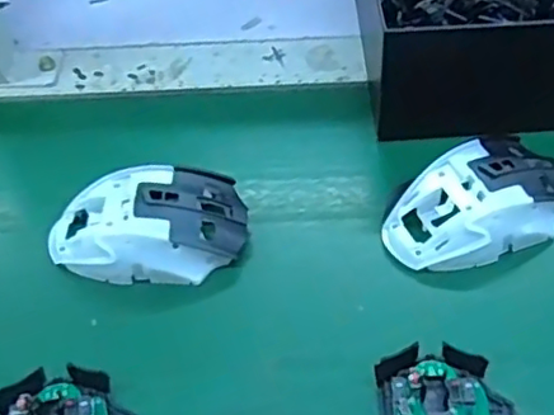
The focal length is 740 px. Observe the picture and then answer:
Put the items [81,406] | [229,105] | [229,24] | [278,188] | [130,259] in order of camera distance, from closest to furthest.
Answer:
1. [81,406]
2. [130,259]
3. [278,188]
4. [229,105]
5. [229,24]

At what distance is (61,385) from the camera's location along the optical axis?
1.234 feet

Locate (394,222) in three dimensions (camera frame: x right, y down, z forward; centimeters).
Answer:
(6.9, 0.9, 42.9)

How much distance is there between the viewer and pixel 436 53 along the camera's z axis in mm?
441

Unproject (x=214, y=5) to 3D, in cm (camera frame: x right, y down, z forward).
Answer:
(-5.0, -16.1, 59.5)

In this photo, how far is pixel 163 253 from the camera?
415mm

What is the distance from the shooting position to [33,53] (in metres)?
0.558

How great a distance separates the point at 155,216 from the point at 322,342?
117 mm

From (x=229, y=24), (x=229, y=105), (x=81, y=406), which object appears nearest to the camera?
(x=81, y=406)

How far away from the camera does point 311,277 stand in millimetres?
420

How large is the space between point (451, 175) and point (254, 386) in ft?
0.539

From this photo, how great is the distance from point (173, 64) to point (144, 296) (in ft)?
0.667

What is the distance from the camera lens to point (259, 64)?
54.7 centimetres

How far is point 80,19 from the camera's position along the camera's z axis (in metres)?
0.589

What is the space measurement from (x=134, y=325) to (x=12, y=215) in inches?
4.88

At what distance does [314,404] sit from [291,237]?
0.106m

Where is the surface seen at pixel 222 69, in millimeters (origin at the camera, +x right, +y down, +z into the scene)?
(-39, -102, 547)

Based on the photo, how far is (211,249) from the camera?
1.388 ft

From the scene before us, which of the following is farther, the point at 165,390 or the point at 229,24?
the point at 229,24

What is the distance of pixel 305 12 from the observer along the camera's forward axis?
583 mm

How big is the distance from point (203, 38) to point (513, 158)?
258 millimetres

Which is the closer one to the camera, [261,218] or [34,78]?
[261,218]

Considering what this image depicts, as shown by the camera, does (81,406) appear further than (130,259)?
No
